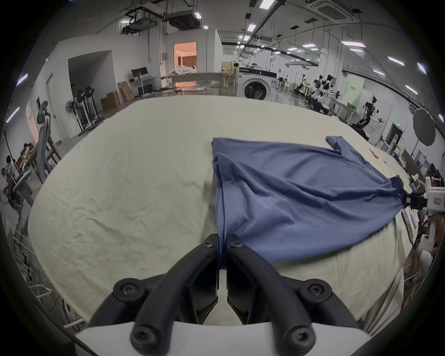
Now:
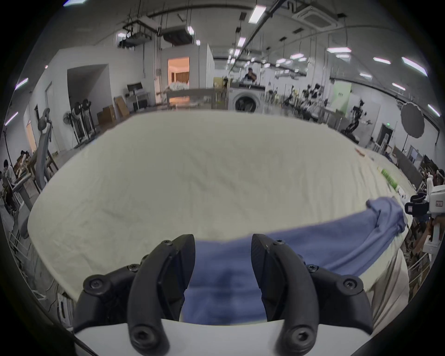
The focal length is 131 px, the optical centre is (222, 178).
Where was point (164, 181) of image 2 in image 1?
[162, 185]
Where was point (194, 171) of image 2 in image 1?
[198, 172]
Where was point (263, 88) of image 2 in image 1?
[274, 74]
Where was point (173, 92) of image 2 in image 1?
[179, 76]
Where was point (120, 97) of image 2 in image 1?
[124, 83]
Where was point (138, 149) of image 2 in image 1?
[136, 141]
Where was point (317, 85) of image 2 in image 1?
[329, 76]
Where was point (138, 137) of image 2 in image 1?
[137, 127]
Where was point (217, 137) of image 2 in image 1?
[226, 128]
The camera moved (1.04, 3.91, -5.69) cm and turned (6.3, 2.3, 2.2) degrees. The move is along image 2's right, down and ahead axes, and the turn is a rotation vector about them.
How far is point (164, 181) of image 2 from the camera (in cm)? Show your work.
Match in image 1: (162, 185)
Lens distortion: too large to triangulate
Depth: about 29.7 cm
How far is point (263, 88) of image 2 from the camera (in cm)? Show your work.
Match in image 1: (274, 74)
Lens distortion: too large to triangulate
Depth: about 173.2 cm
